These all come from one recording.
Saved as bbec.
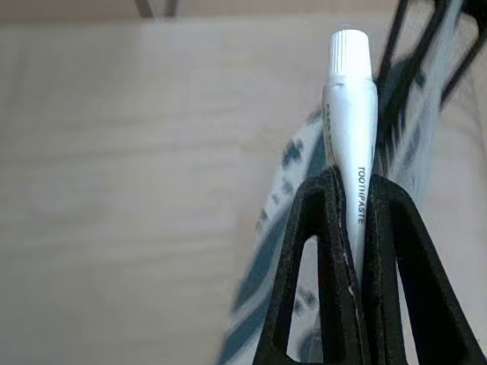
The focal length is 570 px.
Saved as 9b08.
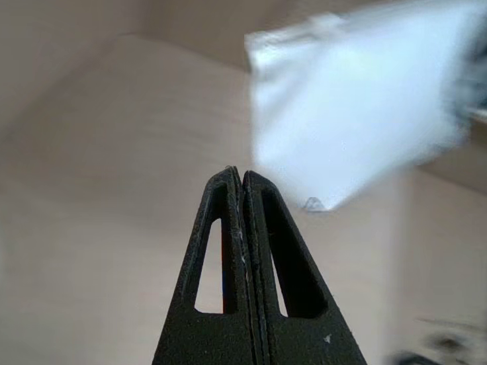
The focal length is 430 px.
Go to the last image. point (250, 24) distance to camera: 463 millimetres
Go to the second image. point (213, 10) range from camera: 461 millimetres
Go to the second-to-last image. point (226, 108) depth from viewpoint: 310 millimetres
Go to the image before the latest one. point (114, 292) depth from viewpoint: 269 millimetres
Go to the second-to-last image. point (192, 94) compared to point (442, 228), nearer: point (442, 228)
